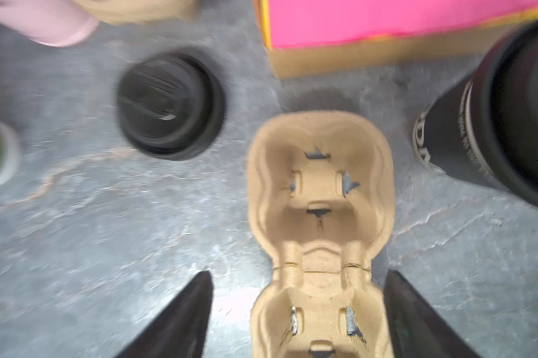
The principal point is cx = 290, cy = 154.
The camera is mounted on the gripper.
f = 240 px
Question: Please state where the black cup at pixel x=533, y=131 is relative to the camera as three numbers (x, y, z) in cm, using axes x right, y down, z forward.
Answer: (9.8, -0.7, 10.0)

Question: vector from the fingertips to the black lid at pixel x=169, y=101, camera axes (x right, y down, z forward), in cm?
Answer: (-10.3, -8.7, 10.3)

